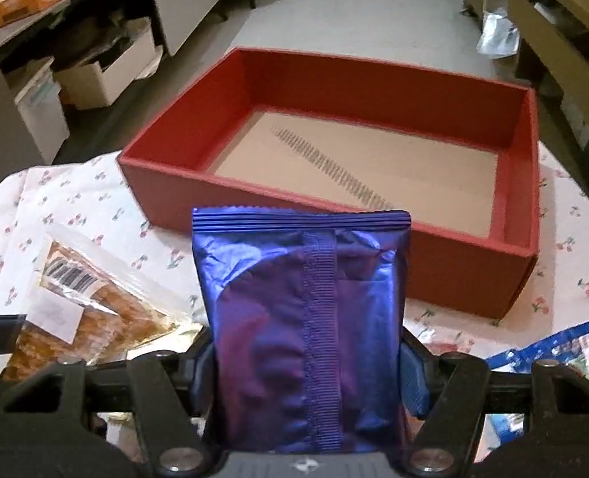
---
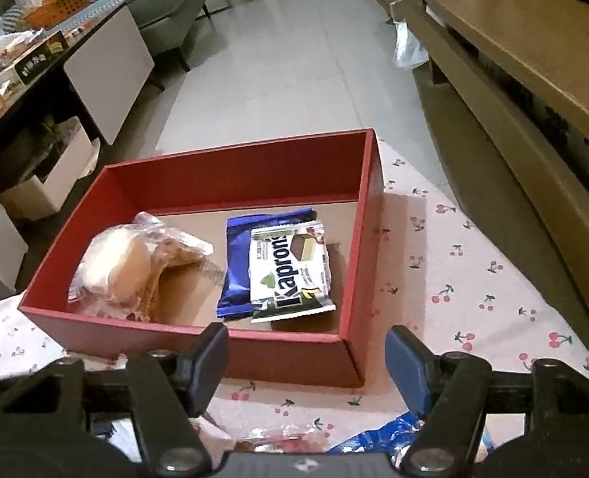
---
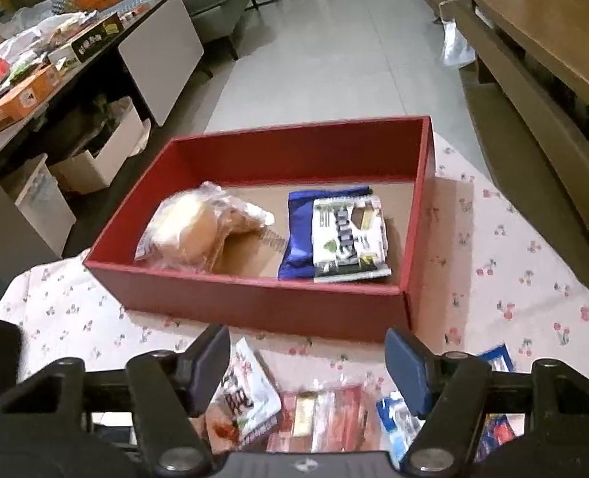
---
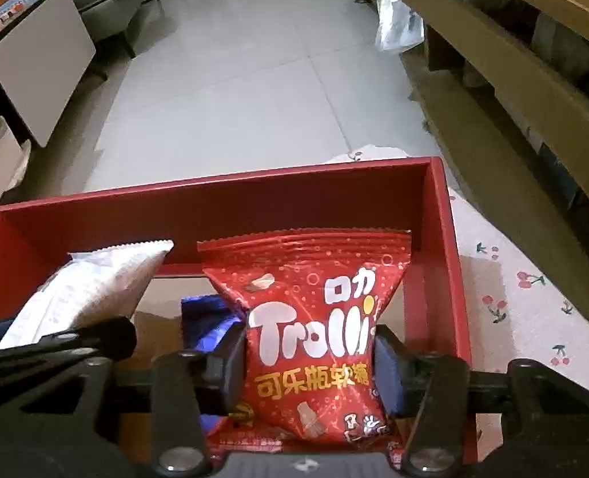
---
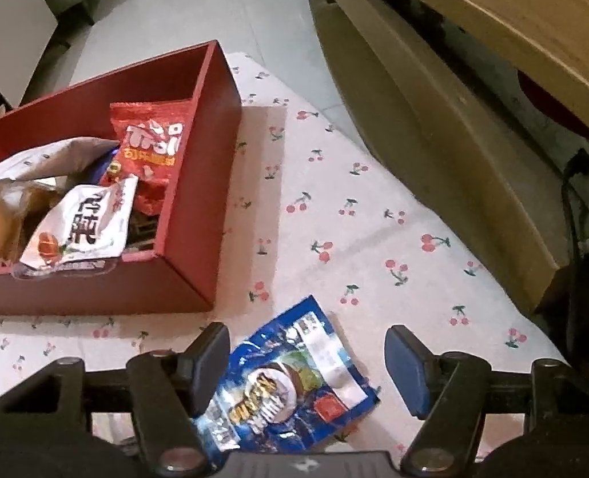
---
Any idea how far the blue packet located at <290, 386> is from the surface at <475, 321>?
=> 0.10 meters
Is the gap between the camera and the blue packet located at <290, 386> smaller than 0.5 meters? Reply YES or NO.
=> YES
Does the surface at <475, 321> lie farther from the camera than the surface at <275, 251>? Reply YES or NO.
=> NO
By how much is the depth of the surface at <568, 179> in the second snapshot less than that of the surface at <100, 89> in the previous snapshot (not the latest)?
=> 0.96 meters
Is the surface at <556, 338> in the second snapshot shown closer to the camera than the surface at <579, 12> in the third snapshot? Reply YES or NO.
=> YES
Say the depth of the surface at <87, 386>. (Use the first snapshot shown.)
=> 0.08 meters
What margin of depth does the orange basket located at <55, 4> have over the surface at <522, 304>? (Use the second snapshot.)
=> 1.07 meters
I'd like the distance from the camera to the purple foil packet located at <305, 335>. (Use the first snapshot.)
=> 0.12 meters
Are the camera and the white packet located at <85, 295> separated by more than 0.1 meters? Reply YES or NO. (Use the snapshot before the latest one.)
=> YES
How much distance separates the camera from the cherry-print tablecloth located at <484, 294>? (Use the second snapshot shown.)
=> 0.28 meters
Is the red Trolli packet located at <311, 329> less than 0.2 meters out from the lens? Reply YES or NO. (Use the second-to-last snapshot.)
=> YES
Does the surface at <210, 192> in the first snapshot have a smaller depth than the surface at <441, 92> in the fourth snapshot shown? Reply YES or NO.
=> YES
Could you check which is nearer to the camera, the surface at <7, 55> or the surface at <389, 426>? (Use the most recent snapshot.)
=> the surface at <389, 426>
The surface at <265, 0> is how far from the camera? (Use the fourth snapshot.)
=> 1.44 meters
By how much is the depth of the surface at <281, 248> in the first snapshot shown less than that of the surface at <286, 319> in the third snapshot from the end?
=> 0.17 meters
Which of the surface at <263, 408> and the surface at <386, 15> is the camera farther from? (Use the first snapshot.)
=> the surface at <386, 15>
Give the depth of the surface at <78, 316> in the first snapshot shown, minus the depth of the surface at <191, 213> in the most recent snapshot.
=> -0.06 meters
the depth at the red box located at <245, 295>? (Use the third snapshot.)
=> 0.29 meters
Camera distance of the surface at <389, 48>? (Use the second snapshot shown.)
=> 1.21 meters
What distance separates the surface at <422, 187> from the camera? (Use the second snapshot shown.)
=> 0.37 meters
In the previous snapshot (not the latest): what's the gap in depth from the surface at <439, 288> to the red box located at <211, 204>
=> 0.05 meters
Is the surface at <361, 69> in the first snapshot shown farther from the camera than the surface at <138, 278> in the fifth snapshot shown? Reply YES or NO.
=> YES
